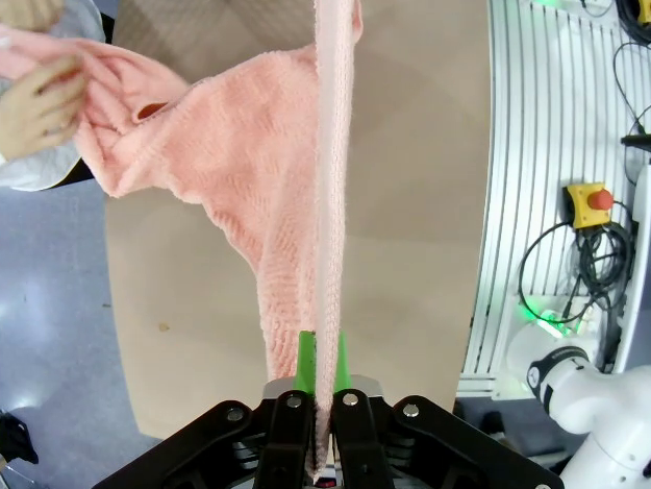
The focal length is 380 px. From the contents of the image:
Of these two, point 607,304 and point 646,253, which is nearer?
point 646,253

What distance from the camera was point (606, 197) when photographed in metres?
0.529

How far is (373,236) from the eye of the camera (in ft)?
1.744

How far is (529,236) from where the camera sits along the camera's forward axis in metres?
0.654

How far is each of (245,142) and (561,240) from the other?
0.614 m

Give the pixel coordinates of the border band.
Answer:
[333,184]

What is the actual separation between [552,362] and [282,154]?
1.832ft

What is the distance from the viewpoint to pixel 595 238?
0.615 meters

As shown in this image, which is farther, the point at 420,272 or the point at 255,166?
the point at 420,272

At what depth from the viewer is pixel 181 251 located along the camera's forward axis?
55.0cm

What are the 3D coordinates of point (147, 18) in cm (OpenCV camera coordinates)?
(-28.4, -36.3, 48.0)

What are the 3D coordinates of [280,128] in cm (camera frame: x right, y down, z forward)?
(-5.8, -14.9, 47.0)

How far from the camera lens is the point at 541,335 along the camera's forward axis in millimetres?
627

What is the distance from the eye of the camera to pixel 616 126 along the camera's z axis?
59.5 cm

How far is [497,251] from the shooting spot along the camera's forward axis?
665 mm

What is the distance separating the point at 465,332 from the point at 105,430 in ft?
6.782

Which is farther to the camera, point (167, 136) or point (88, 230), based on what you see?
point (88, 230)

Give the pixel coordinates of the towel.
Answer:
(150, 112)

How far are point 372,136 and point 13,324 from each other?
7.397 ft
